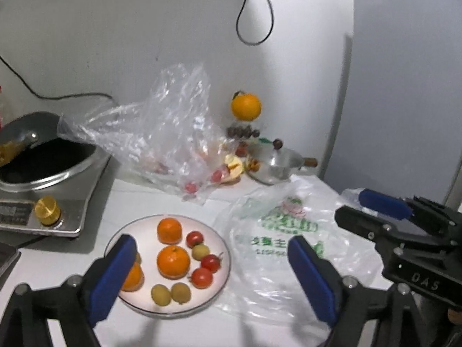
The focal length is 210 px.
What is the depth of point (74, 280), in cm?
6.8
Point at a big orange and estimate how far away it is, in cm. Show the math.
Pixel: (246, 106)
Opposite edges: (230, 104), (261, 109)
Size in the image = √((261 − 230)² + (109 − 104)²) = 31 px
Real size ≈ 9.8 cm
Depth = focal length × real size / size in the image = 210 × 9.8 / 31 = 66.4 cm
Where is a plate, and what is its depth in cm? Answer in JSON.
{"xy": [216, 234], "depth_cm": 31.7}
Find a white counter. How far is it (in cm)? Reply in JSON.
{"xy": [205, 345], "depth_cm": 18.8}
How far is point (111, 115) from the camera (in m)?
0.482
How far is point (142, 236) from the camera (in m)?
0.318
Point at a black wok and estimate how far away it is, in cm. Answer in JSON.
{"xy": [43, 166], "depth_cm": 31.3}
